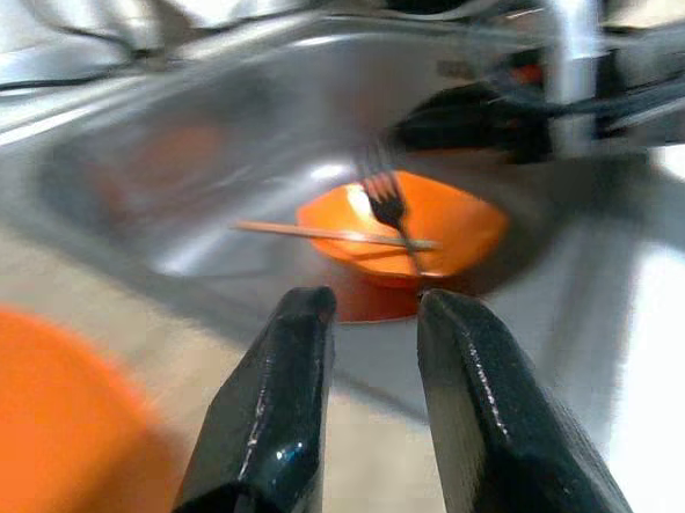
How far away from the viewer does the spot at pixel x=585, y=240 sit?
Depth: 8.6 inches.

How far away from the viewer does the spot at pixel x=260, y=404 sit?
Depth: 2.5 inches.

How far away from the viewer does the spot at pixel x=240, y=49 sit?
Depth: 20.4 inches.

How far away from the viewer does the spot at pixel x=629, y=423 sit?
Depth: 5.7 inches.

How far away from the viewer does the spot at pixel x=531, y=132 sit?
Depth: 10.4 inches.

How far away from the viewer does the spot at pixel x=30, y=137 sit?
Depth: 13.5 inches.

